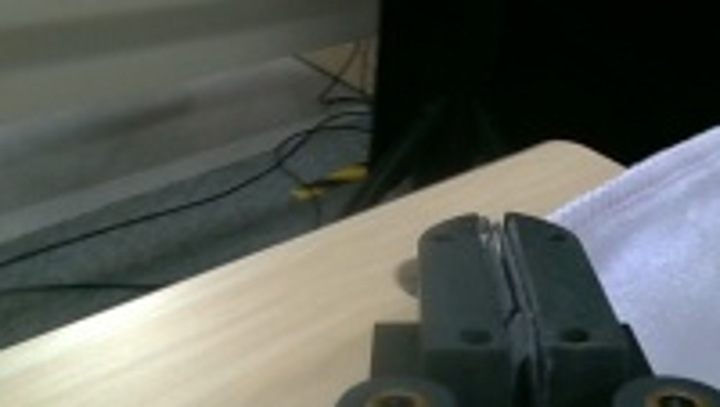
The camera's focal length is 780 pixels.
[INFO] the spot at column 210, row 109 distance from viewpoint: 2.0 m
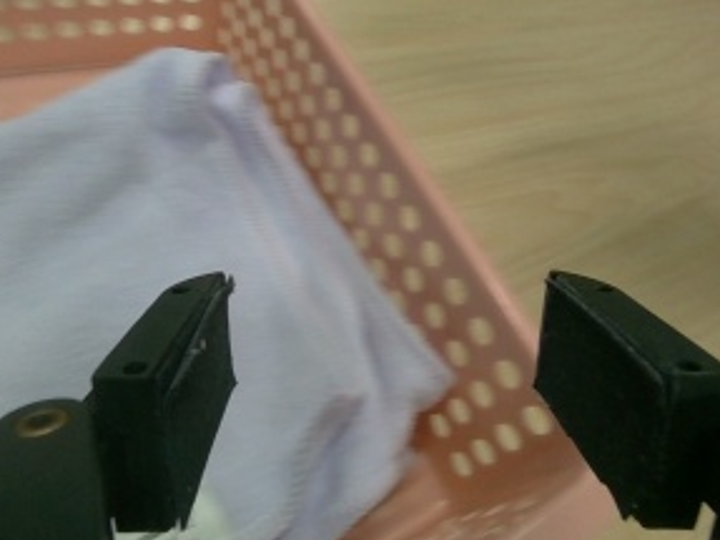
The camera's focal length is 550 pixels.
[INFO] the spot at column 352, row 18 distance from viewpoint: 0.4 m
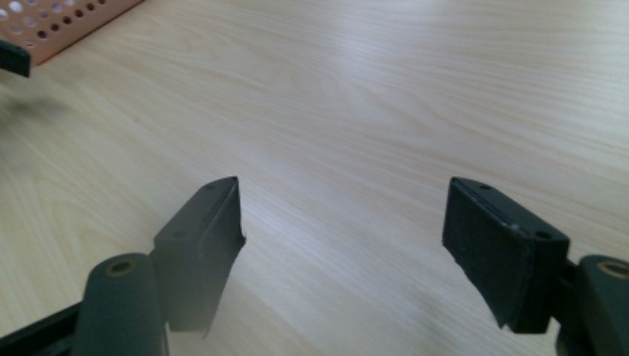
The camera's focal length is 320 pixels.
[INFO] the basket at column 55, row 22 distance from viewpoint: 0.4 m
